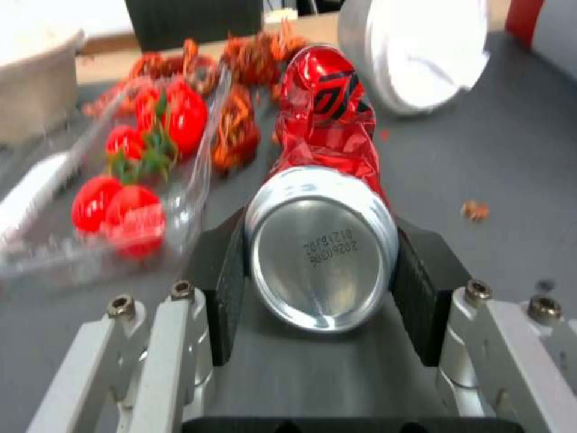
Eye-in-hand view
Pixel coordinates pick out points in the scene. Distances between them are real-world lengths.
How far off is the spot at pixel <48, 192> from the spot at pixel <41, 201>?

0.8 centimetres.

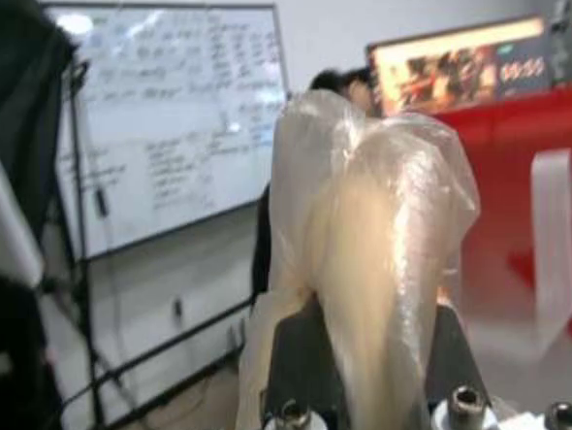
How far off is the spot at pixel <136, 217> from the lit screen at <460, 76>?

164.6 centimetres.

